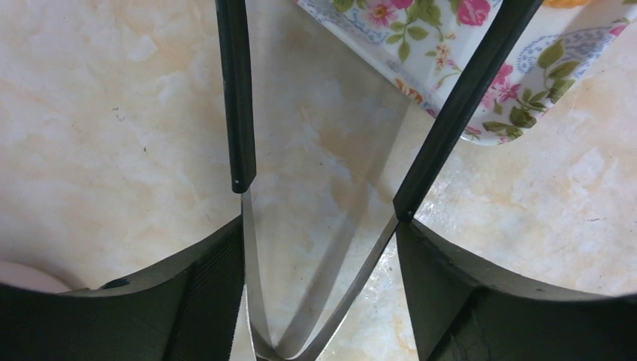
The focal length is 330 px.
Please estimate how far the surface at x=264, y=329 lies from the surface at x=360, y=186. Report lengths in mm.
It comes to 92 millimetres.

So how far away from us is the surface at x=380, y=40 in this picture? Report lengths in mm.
130 millimetres.

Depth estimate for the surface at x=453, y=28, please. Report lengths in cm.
The depth is 13.0 centimetres.

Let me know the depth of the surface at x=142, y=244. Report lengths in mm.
Its depth is about 155 millimetres.

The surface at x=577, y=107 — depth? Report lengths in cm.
14.4 centimetres or so.

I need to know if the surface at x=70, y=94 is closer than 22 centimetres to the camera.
Yes

